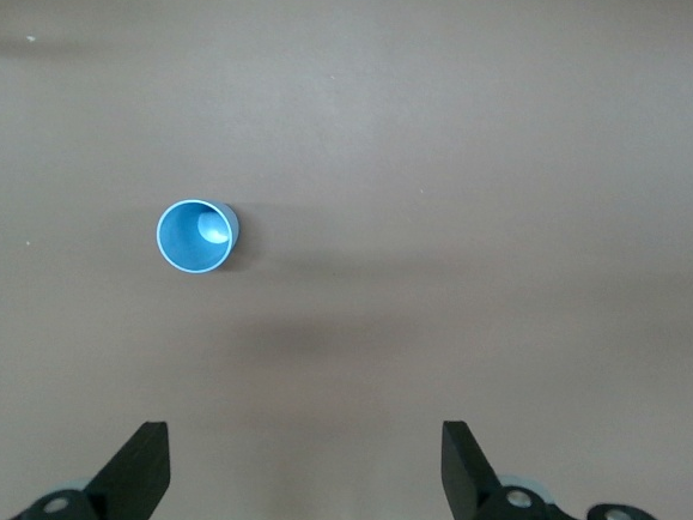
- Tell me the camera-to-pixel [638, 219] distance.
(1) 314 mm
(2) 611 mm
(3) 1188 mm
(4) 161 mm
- 2
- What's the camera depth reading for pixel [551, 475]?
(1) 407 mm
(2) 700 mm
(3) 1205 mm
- 2
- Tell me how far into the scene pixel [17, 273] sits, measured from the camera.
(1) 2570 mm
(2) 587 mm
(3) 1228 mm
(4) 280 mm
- 2
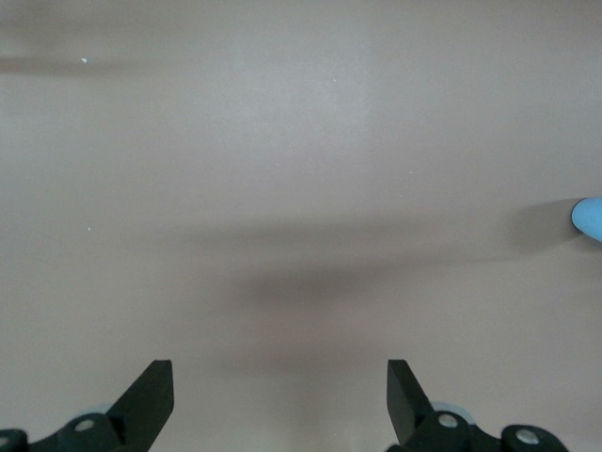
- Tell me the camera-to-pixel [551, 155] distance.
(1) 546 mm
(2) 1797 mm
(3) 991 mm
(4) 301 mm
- 1
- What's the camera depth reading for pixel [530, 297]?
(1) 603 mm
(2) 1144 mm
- 1
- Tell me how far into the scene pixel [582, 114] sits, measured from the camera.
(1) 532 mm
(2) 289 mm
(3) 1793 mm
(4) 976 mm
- 1
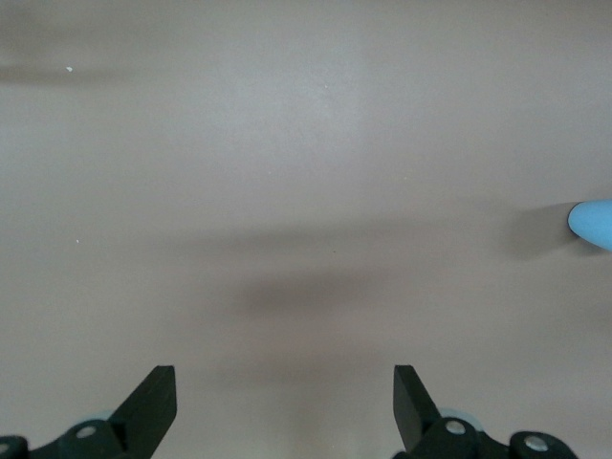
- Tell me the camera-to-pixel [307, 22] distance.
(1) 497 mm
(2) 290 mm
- 1
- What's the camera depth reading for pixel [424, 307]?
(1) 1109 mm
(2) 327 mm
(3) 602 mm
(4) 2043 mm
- 3
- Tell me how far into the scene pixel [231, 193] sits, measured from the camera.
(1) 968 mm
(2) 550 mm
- 2
